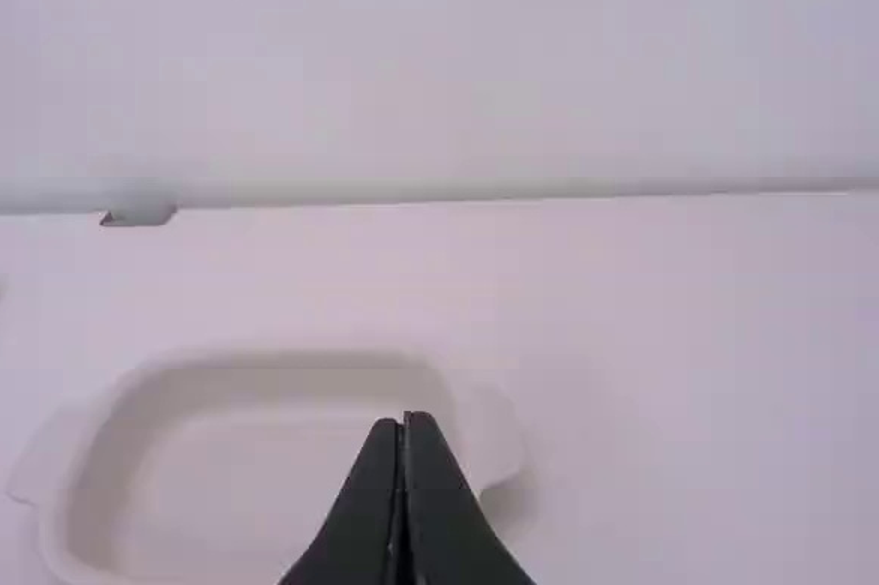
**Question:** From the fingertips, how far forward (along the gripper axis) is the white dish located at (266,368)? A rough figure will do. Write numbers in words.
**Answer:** Twenty-one centimetres

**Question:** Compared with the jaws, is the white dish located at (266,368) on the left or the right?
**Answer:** Left

